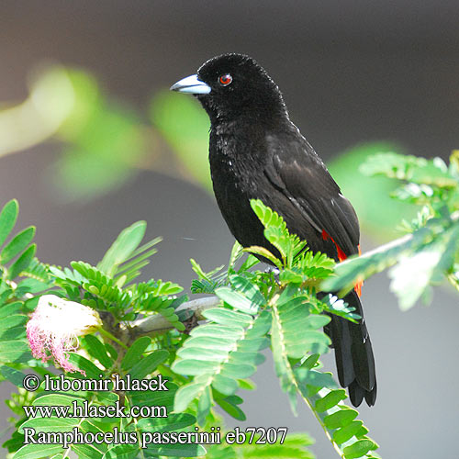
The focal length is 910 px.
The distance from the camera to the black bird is 35.9cm.
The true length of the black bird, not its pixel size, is 15.0cm.
